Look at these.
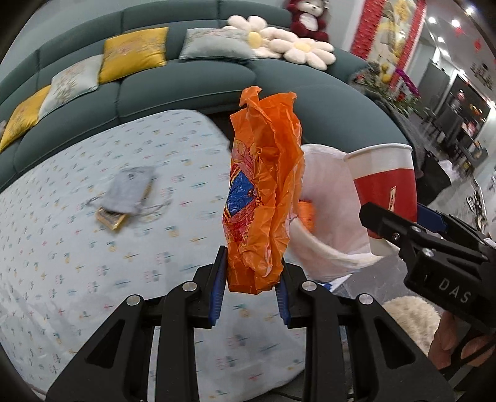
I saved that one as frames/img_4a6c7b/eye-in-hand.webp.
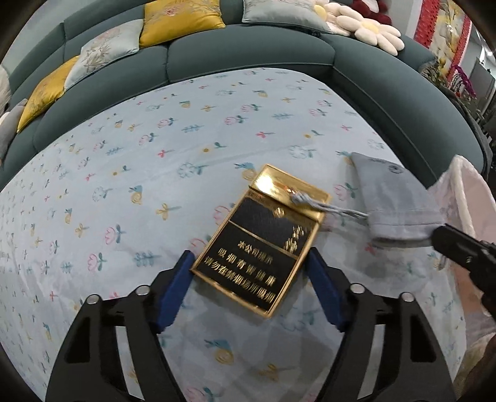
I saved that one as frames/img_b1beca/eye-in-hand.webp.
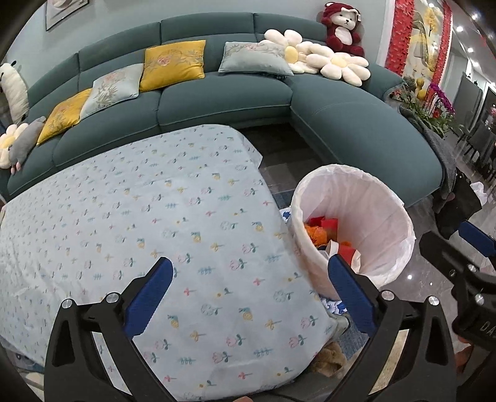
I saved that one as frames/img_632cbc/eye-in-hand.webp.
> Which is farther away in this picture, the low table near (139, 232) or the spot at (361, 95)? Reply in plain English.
It's the spot at (361, 95).
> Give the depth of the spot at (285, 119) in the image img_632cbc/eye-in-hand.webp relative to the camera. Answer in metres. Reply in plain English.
Around 0.986 meters.
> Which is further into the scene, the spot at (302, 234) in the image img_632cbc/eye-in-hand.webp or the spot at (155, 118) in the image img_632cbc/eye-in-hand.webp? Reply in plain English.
The spot at (155, 118) in the image img_632cbc/eye-in-hand.webp is more distant.
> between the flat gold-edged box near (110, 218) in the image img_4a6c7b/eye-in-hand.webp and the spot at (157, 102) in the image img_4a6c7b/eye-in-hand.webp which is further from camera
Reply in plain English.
The spot at (157, 102) in the image img_4a6c7b/eye-in-hand.webp.
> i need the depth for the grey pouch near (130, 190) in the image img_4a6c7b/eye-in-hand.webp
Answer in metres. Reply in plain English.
It's about 0.251 meters away.
